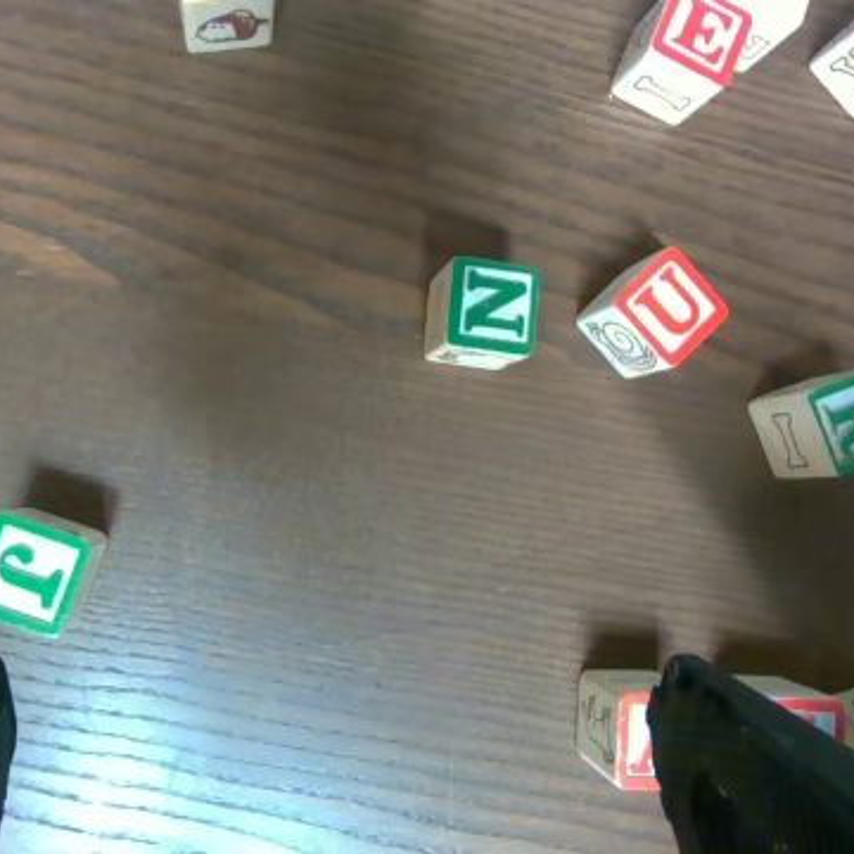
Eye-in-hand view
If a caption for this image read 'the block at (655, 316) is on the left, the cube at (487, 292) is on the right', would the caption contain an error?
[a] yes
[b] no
[a] yes
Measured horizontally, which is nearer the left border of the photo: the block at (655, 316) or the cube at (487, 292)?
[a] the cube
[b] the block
[a] the cube
